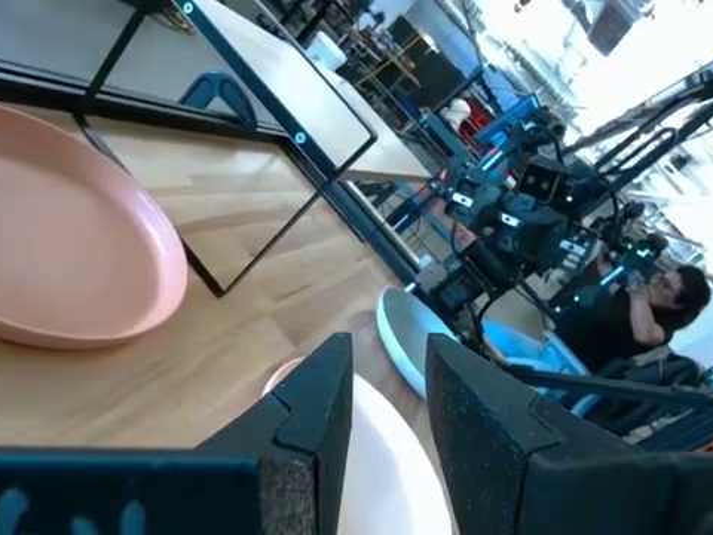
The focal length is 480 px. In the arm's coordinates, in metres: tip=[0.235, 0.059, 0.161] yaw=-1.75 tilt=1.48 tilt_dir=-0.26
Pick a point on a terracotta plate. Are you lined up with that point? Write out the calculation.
Terracotta plate: at (25, 238)
Going straight down, the gripper lands: below the picture
Gap right in the picture ≈ -0.120 m
Gap up in the picture ≈ 0.175 m
Picture right, in the arm's axes = (cos(yaw), sin(yaw)) = (cos(-1.75), sin(-1.75)) = (-0.178, -0.984)
Picture up, in the arm's axes = (-sin(yaw), cos(yaw)) = (0.984, -0.178)
Move = gap right * picture right + gap up * picture up = -0.120 * (-0.178, -0.984) + 0.175 * (0.984, -0.178) = (0.194, 0.087) m
New position = tip + move = (0.235, 0.059) + (0.194, 0.087) = (0.429, 0.146) m
Length of the move = sqrt(0.194^2 + 0.087^2) = 0.213 m
Lined up (within 0.02 m)? 0.213 >= 0.02, so no
